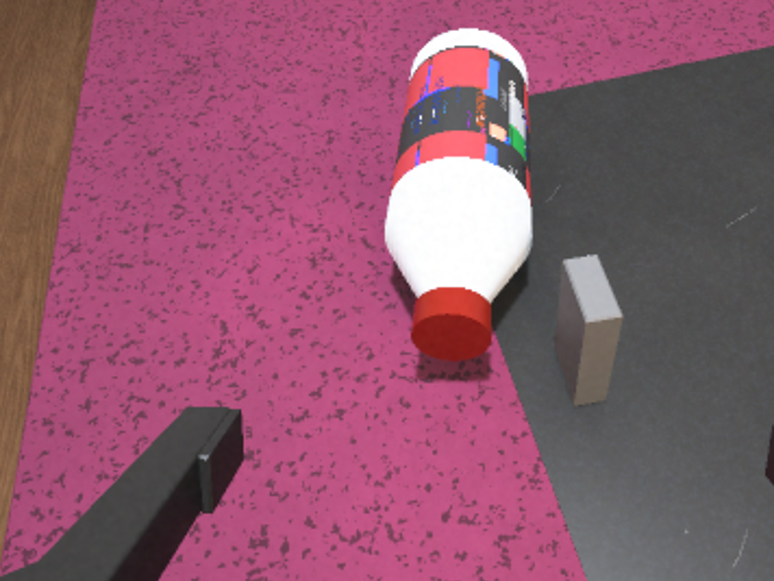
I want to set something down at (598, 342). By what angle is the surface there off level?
approx. 90 degrees

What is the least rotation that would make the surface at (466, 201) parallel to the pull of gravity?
approx. 60 degrees

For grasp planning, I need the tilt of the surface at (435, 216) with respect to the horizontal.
approx. 33 degrees

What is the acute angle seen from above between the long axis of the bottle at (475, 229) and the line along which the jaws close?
approx. 88 degrees

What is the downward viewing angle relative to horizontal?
approx. 50 degrees

